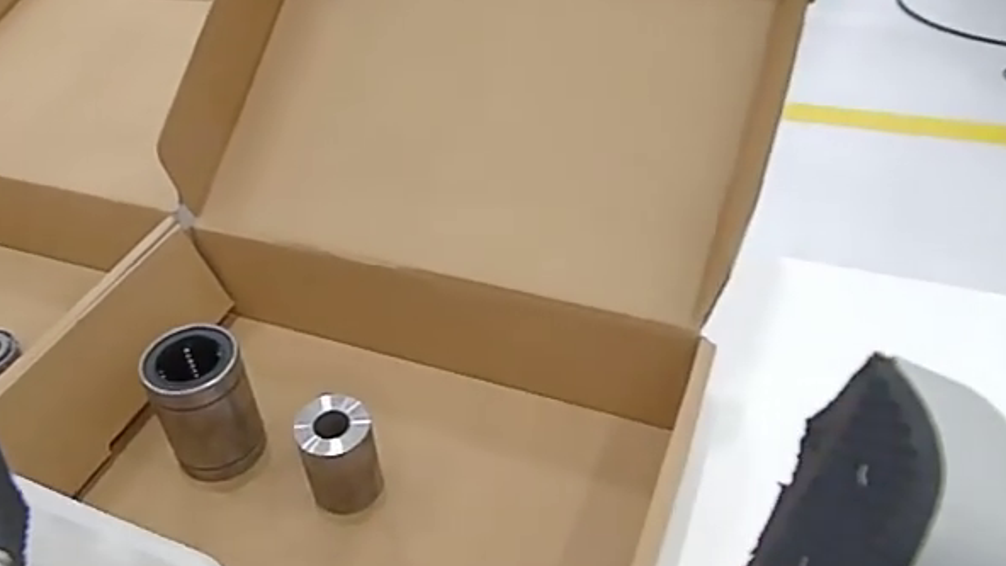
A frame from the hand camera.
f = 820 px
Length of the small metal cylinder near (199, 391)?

about 8.4 centimetres

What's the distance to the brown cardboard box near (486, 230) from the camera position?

about 44.0 centimetres

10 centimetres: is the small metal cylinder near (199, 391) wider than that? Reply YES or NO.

NO

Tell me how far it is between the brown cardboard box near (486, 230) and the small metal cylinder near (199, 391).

about 17.2 centimetres

